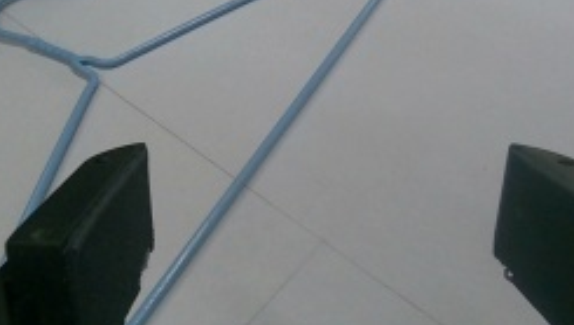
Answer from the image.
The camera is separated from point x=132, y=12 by 29 cm.
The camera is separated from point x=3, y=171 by 22 cm.
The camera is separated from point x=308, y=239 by 20 cm.
